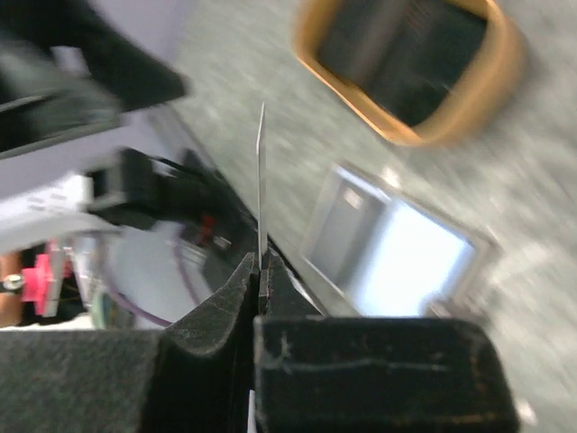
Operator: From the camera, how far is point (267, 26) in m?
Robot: 0.460
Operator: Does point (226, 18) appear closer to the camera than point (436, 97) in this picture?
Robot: no
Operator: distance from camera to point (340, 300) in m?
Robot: 0.352
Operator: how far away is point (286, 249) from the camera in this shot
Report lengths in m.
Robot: 0.412
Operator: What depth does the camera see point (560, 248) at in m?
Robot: 0.227
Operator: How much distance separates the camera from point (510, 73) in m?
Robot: 0.243
